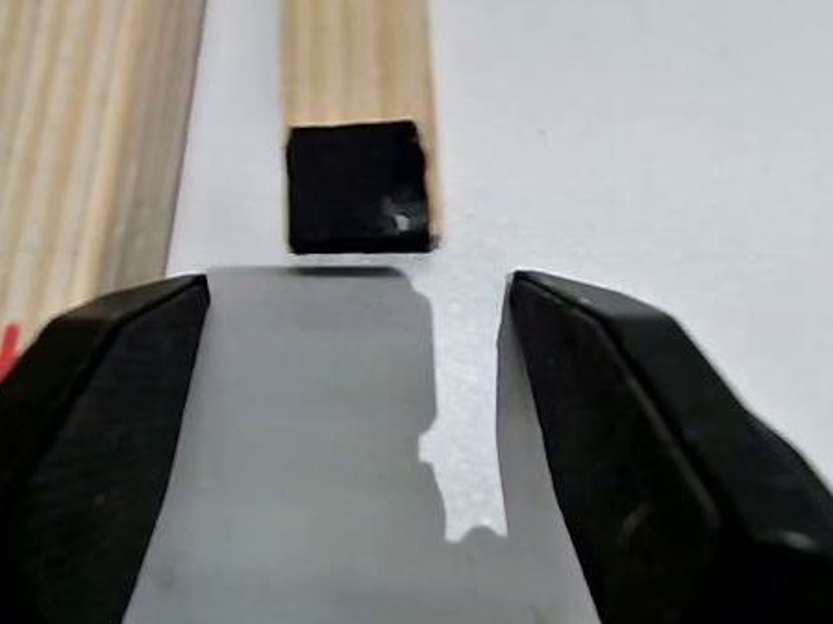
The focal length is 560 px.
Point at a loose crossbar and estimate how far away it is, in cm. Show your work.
Pixel: (354, 0)
Endpoints: (282, 17), (426, 11)
Span in the image = √((426 - 282)² + (17 - 11)²) = 144 px
Physical span ≈ 2.4 cm
Distance from the camera = focal length × physical span / span in the image = 560 × 2.4 / 144 = 9.3 cm
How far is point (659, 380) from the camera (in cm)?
6.1
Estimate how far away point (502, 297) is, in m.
0.09
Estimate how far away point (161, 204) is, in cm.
9.4
